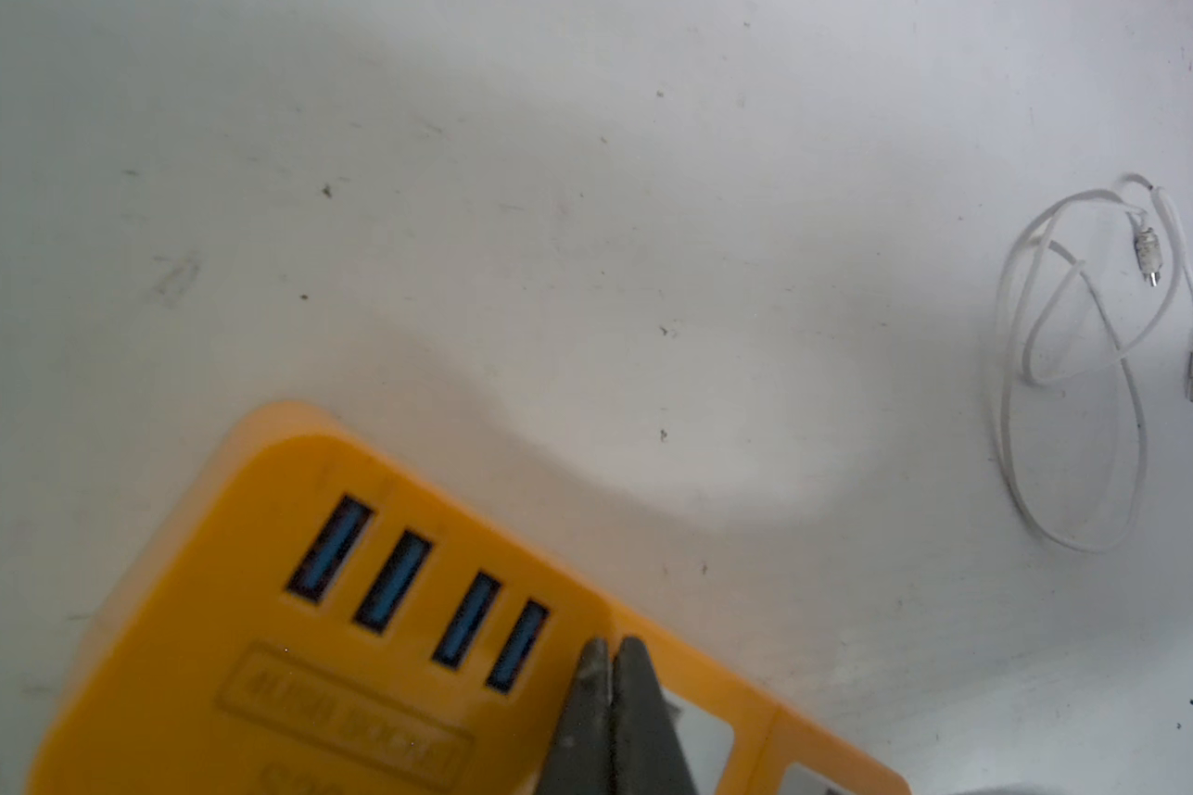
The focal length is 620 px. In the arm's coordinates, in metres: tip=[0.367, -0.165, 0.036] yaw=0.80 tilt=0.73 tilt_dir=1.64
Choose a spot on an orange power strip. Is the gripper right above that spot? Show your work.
Orange power strip: at (274, 712)
Going straight down, the gripper lands at: (543, 606)
Error right in the image ~ -0.047 m
Error up in the image ~ 0.009 m (measured in the arm's xy plane; from this camera angle, the point appears below the landing spot)
Image right, in the arm's axes = (cos(yaw), sin(yaw)) = (cos(0.80), sin(0.80)) = (0.697, 0.717)
Image up, in the arm's axes = (-sin(yaw), cos(yaw)) = (-0.717, 0.697)
Move = error right * image right + error up * image up = -0.047 * (0.697, 0.717) + 0.009 * (-0.717, 0.697) = (-0.039, -0.027) m
Target = tip + move = (0.367, -0.165) + (-0.039, -0.027) = (0.328, -0.192) m
Distance to move = sqrt((-0.039)**2 + (-0.027)**2) = 0.047 m
Lined up (within 0.02 m)? 0.047 >= 0.02, so no
